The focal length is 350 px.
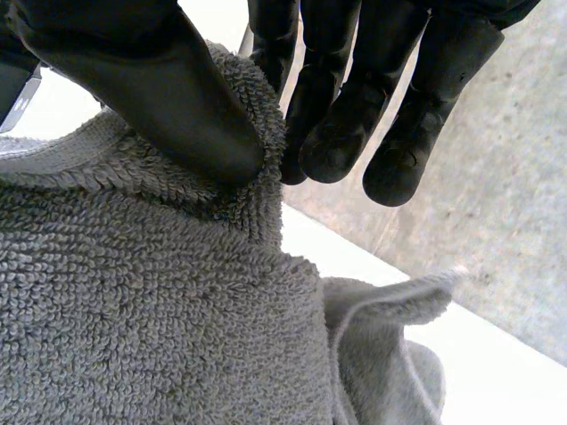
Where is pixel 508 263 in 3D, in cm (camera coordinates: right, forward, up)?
(41.4, 64.5, -9.3)

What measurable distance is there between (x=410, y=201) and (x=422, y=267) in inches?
5.46

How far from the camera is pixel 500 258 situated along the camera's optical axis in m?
0.652

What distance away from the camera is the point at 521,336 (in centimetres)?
63.7

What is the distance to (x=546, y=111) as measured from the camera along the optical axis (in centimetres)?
60.7

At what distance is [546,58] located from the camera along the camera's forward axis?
605 millimetres

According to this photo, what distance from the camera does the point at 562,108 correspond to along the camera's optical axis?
59.5cm

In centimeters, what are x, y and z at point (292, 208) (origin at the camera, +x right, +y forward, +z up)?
(2.3, 89.3, 1.1)

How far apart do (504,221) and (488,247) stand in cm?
5.6

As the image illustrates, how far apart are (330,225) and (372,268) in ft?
0.550

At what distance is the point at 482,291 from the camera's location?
0.669m

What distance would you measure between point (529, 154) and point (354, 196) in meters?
0.337

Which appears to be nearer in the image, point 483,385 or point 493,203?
point 483,385

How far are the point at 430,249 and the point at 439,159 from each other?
0.181 meters

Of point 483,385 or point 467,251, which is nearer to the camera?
point 483,385

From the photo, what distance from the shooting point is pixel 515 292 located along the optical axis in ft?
2.102

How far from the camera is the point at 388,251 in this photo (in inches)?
30.19

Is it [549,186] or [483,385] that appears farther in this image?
[549,186]

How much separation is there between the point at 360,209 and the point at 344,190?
0.196 ft

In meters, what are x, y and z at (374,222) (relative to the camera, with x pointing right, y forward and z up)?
(0.202, 0.781, -0.022)

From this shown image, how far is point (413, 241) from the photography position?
736 mm
